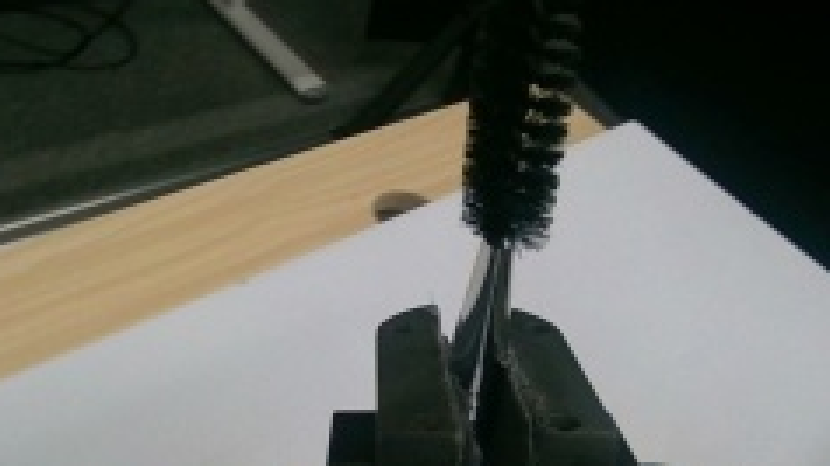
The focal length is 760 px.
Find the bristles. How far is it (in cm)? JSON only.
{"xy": [520, 96], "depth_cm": 8.8}
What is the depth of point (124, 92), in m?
1.518
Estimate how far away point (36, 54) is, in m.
1.527
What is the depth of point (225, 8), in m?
1.748
